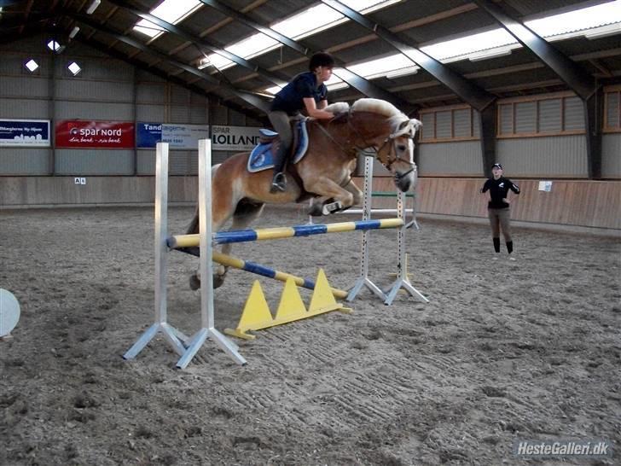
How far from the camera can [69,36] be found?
74.5ft

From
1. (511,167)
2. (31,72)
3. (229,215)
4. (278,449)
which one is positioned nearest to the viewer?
(278,449)

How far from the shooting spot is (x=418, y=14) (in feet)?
45.5

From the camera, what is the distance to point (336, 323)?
5.26 meters

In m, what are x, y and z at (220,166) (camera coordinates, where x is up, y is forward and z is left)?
(0.64, 5.79, 0.87)

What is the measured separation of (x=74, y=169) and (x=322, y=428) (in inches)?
925

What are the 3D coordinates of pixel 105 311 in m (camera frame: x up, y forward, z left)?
(-0.75, 5.69, 1.96)

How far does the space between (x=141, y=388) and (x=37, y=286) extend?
152 inches

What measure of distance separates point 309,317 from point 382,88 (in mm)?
15600

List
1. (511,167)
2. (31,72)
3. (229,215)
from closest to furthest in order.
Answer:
(229,215) → (511,167) → (31,72)

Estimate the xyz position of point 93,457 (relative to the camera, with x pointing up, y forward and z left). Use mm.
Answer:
(-1008, 2680, 978)

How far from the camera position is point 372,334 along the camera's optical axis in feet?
15.9

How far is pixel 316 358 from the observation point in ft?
14.0

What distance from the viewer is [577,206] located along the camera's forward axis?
44.6ft

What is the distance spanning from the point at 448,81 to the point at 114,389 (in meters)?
14.8

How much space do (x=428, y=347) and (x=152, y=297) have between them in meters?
3.21

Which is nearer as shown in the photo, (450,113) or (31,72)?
(450,113)

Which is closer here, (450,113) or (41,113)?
(450,113)

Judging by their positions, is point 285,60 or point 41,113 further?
point 41,113

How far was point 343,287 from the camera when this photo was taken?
7105 mm

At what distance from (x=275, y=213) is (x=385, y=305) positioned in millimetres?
13839

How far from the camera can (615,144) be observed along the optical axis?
14758 millimetres

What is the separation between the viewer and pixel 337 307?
5.72 metres
